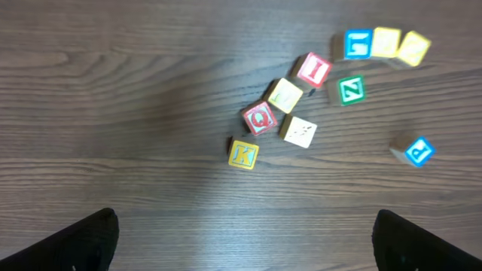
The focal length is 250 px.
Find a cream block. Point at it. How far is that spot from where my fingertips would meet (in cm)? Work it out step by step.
Where the fingertips would meet: pixel (239, 222), depth: about 9.5 cm
Cream block: pixel (299, 131), depth: about 28.0 cm
Forward = object depth - fingertip depth = 28.0 - 9.5 = 18.5 cm
Right of the fingertips: about 6.6 cm
Down from the fingertips: about -3.9 cm
Total distance = sqrt(forward^2 + right^2 + down^2) = sqrt(18.5^2 + 6.6^2 + (-3.9)^2) = 20.0 cm
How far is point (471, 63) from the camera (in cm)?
31.2
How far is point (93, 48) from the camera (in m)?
0.273
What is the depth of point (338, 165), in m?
0.325
